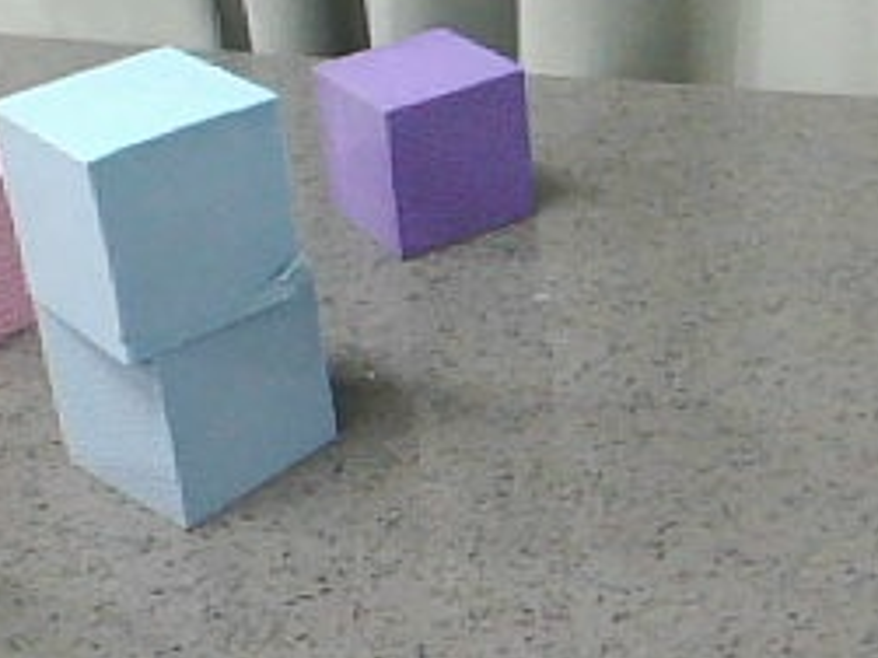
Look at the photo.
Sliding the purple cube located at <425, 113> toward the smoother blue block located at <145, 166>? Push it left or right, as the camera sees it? left
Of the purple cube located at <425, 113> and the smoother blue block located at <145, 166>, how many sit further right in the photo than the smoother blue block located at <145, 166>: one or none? one
